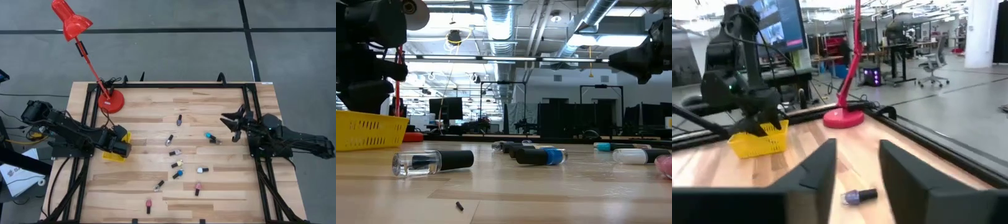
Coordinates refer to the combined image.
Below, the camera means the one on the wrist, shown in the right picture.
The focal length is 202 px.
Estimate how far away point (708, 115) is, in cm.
105.0
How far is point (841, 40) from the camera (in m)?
5.173
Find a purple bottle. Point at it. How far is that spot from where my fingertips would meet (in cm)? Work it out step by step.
Where the fingertips would meet: pixel (858, 147), depth ≈ 10.9 cm
Purple bottle: pixel (859, 196), depth ≈ 34.1 cm
Forward = object depth - fingertip depth = 34.1 - 10.9 = 23.2 cm
Right of the fingertips ≈ 2.3 cm
Down from the fingertips ≈ 12.3 cm
Distance = √(forward² + right² + down²) = √(23.2² + 2.3² + 12.3²) = 26.4 cm
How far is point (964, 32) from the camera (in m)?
5.255
